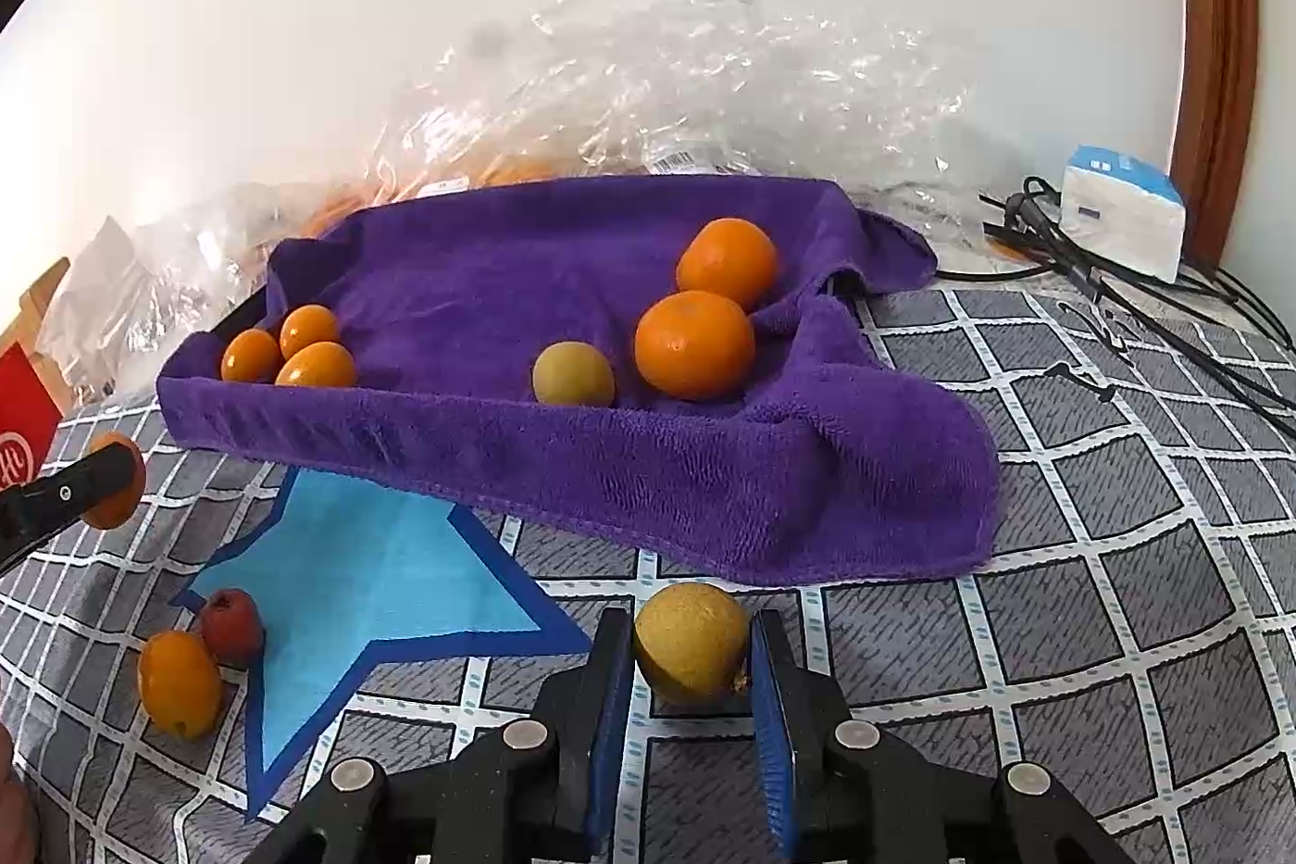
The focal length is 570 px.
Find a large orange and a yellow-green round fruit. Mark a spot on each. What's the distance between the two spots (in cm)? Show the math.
Large orange: at (691, 342), depth ≈ 17.8 cm
Yellow-green round fruit: at (691, 626), depth ≈ 10.8 cm
Gap across the image ≈ 7.2 cm
Depth gap = 17.8 − 10.8 = 7.0 cm
Total distance = √(gap across the image² + depth gap²) = √(7.2² + 7.0²) = 10.0 cm
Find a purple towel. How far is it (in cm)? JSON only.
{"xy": [846, 467], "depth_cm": 13.4}
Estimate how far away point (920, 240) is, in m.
0.250
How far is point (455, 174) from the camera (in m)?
0.346
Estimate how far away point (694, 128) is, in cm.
31.3
